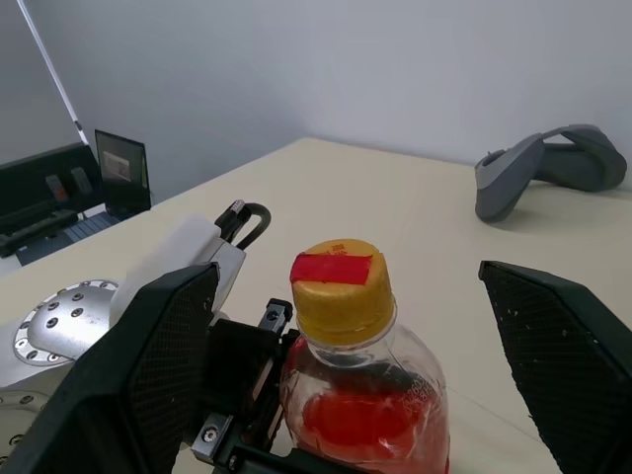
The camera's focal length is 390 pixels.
Prompt: From where the camera sits, does the spot at [574, 455] lie nearer than the spot at [377, 306]?
a. Yes b. No
Response: a.

Prompt: Okay, the bottle at pixel [360, 396] versus the spot at [26, 341]: which one's closer to the camera?
a. the spot at [26, 341] b. the bottle at pixel [360, 396]
Response: b.

Prompt: How far apart are the spot at [25, 257] and the spot at [304, 416] in real space, point to point?
a. 197.9 centimeters b. 91.3 centimeters
Response: b.

Prompt: I'd like the distance from the camera to the spot at [304, 416].
a. 13.7 centimeters b. 4.2 centimeters c. 7.6 centimeters
Response: a.

Prompt: From where this photo was taken, how far away is the spot at [193, 434]?
a. 14.8 centimeters b. 29.6 centimeters
Response: a.

Prompt: I need to know if the spot at [584, 171] is closer than 30 centimeters to the camera.
a. Yes b. No
Response: b.

Prompt: What is the Euclidean distance between the bottle at pixel [360, 396] and the spot at [584, 171]?
a. 48.9 centimeters b. 88.5 centimeters
Response: a.

